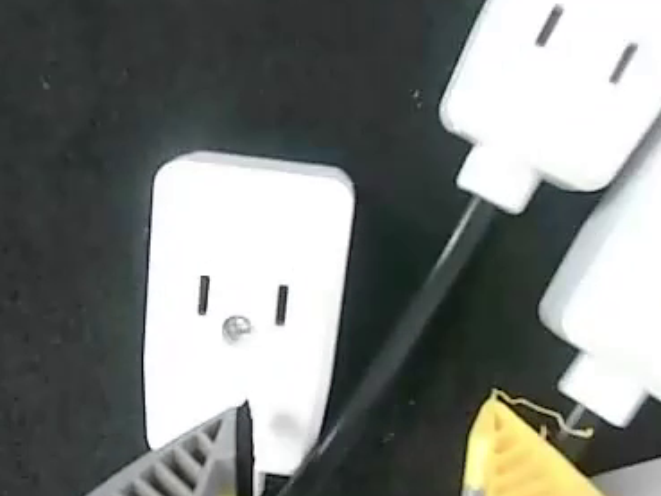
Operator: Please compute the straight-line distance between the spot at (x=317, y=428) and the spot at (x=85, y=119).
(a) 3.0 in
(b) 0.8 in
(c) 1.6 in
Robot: (a)
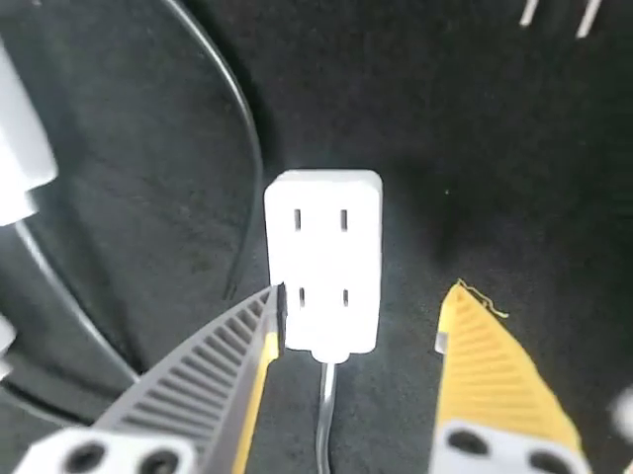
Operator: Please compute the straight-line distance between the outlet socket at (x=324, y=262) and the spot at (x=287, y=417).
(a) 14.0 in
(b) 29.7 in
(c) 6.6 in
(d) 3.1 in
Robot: (d)
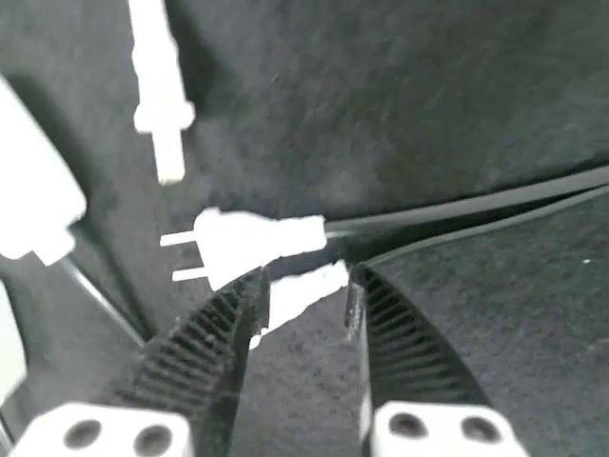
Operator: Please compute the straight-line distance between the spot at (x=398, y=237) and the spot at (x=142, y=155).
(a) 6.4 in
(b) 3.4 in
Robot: (b)
